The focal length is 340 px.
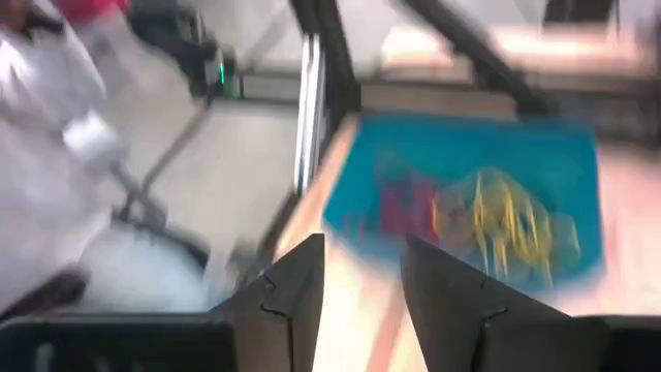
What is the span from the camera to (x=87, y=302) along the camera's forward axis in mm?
687

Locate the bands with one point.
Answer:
[500,223]

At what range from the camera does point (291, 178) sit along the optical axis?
0.387m

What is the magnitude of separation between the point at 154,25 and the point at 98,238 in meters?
0.568

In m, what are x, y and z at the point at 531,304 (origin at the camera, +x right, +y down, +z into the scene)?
(0.037, 0.022, 0.062)

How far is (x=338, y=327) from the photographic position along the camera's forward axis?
273 millimetres

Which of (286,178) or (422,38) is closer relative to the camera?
(286,178)

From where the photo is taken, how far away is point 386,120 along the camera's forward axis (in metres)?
0.305

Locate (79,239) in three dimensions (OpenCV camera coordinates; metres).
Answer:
(-0.554, 0.112, 0.726)

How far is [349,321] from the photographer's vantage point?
0.273 meters

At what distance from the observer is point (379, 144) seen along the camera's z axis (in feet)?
1.066

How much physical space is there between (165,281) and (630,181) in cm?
74.8

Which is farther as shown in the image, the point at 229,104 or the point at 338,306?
the point at 229,104

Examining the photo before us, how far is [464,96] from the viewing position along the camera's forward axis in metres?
0.366

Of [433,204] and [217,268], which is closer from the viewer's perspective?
[433,204]

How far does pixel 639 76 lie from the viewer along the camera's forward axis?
318 mm

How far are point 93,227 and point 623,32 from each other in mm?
985

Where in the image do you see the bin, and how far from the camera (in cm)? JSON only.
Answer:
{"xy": [564, 164], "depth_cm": 24.5}

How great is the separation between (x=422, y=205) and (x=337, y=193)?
0.266ft
